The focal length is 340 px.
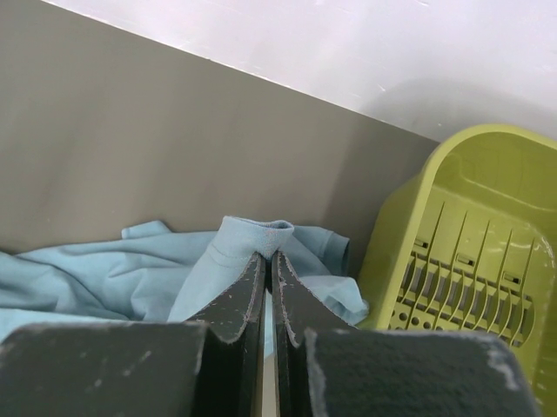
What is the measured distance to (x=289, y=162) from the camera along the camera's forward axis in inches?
17.58

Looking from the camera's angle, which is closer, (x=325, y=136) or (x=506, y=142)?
(x=506, y=142)

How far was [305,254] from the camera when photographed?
15.73 inches

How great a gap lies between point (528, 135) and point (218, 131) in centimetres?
33.5

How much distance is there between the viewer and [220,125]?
1.464 feet

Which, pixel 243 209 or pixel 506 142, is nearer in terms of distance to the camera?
pixel 506 142

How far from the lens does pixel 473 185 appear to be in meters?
0.402

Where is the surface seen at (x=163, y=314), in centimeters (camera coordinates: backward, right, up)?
(-35.1, -11.9, -10.7)

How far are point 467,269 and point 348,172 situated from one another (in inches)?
7.59

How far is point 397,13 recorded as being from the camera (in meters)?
0.299

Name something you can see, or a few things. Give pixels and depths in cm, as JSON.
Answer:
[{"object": "collar", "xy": [262, 233], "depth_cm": 14.4}]

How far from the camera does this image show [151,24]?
0.428 m

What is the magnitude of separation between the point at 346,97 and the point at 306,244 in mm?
200

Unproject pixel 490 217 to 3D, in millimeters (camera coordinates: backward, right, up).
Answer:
(-436, 273, -8)

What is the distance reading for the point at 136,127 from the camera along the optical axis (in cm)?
43.5

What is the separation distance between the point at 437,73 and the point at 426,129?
11.4 cm

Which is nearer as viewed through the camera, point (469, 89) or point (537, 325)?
point (469, 89)

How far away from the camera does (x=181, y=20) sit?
401mm
